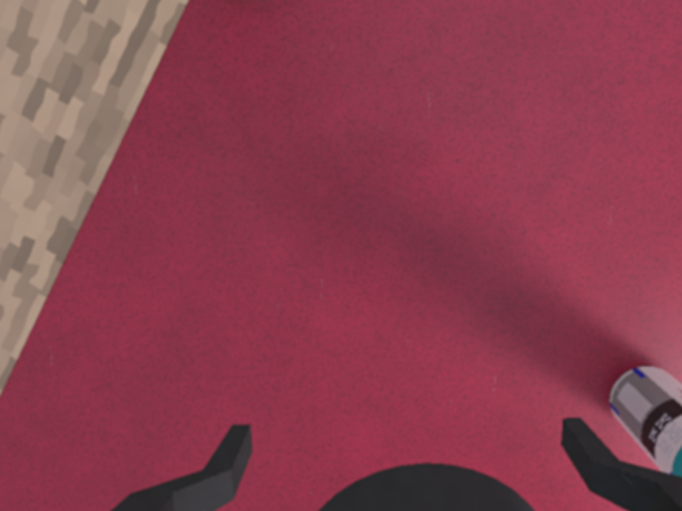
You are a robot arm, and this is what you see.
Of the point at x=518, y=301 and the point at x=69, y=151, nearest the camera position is the point at x=518, y=301.
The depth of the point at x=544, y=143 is 328 mm.
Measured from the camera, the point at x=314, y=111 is 340 mm away.
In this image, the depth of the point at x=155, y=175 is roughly 362 mm.
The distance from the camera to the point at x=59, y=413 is 412 mm.
